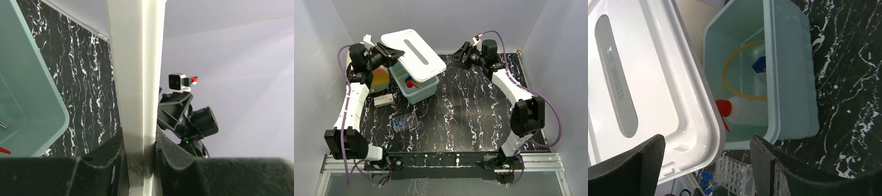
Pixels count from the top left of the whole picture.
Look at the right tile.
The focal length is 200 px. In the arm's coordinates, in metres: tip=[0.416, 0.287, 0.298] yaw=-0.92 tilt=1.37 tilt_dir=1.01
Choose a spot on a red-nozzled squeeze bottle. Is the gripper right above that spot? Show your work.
Red-nozzled squeeze bottle: pixel (743, 110)
Going straight down, the gripper lands at: (878, 153)
Gap right in the picture ≈ -0.184 m
Gap up in the picture ≈ 0.102 m
Picture right, in the arm's axes = (cos(yaw), sin(yaw)) = (cos(-0.92), sin(-0.92)) = (0.606, -0.796)
Picture up, in the arm's axes = (-sin(yaw), cos(yaw)) = (0.796, 0.606)
Move = gap right × picture right + gap up × picture up = -0.184 × (0.606, -0.796) + 0.102 × (0.796, 0.606) = (-0.030, 0.208) m
New position = tip + move = (0.416, 0.287) + (-0.030, 0.208) = (0.386, 0.495) m
Length of the move = √((-0.030)² + 0.208²) = 0.210 m
Lined up (within 0.02 m)? 0.210 ≥ 0.02, so no
